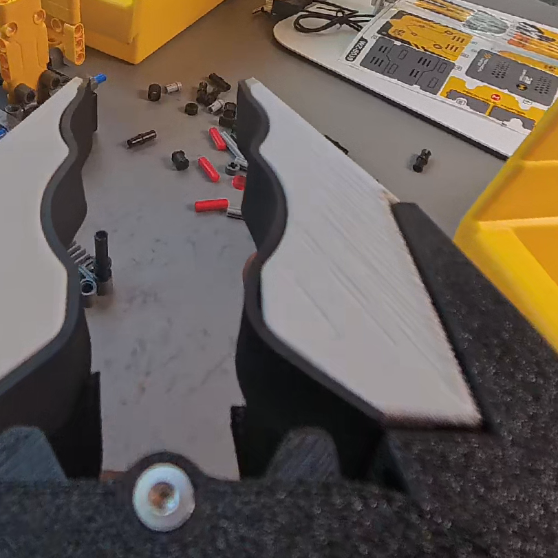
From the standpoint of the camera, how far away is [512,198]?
0.208 meters

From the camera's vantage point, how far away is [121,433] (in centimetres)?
19.2

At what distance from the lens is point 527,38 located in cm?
43.2

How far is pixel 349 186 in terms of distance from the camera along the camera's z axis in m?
0.100

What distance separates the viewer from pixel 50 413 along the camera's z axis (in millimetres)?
74

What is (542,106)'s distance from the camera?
1.176ft

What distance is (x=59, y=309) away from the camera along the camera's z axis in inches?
2.89

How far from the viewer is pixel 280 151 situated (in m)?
0.105

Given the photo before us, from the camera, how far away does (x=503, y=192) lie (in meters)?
0.204
